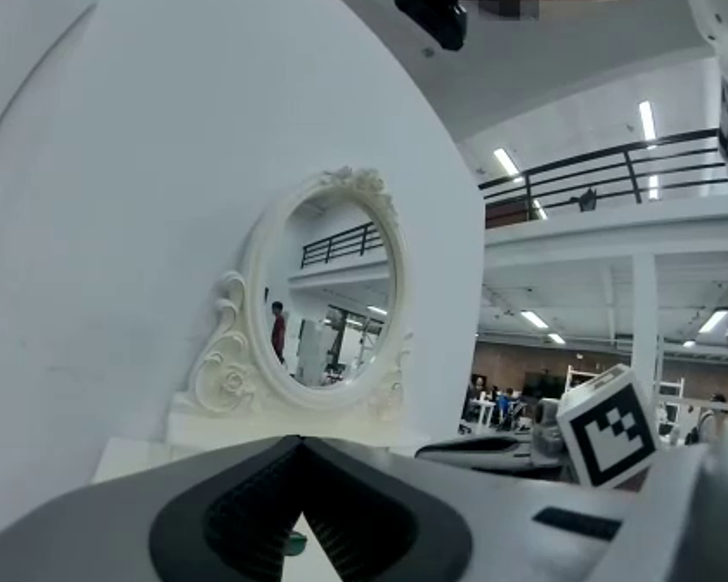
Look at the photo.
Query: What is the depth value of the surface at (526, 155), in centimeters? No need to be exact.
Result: around 455 centimeters
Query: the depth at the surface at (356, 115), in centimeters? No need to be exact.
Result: around 85 centimeters
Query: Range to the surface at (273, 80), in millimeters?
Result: around 644 millimeters
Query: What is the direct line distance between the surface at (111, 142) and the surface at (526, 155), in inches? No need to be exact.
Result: around 236 inches
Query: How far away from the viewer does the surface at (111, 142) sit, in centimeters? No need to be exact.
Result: around 38 centimeters
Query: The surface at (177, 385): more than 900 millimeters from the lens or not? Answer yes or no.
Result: no
